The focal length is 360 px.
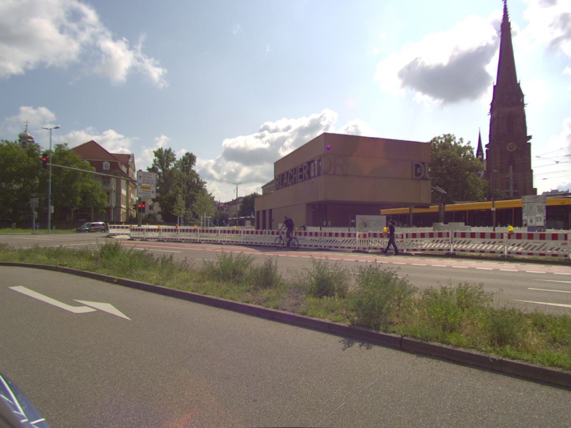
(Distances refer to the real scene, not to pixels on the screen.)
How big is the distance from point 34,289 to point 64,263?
3.70 m

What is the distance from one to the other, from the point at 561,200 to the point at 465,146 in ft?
183

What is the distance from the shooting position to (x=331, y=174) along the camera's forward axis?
24872 mm

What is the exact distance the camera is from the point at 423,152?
89.6 feet

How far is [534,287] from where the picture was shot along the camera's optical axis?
8156 mm

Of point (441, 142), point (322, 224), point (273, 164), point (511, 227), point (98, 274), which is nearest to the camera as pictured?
point (98, 274)

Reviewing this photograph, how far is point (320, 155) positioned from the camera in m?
25.2

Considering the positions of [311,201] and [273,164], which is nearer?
[311,201]

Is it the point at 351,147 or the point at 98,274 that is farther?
the point at 351,147

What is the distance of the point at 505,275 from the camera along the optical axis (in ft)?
32.9

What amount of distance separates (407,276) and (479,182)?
7012cm

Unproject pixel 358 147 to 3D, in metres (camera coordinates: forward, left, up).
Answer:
(25.58, -5.28, 4.66)

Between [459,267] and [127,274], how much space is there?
33.7 feet

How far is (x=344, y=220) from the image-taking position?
29.0m

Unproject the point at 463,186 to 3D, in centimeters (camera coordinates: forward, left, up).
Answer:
(7296, -3686, 561)

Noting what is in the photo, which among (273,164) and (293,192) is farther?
(273,164)

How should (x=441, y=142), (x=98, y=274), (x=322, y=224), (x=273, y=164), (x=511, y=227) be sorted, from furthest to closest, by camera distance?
1. (x=441, y=142)
2. (x=273, y=164)
3. (x=322, y=224)
4. (x=511, y=227)
5. (x=98, y=274)

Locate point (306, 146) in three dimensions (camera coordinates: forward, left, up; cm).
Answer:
(2806, -170, 522)

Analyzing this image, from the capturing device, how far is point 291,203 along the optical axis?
31.5 meters

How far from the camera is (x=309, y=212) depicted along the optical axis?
2810 centimetres

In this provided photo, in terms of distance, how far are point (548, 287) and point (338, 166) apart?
17.8 meters

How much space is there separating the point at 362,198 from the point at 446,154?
52807 millimetres

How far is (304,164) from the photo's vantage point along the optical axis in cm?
2833
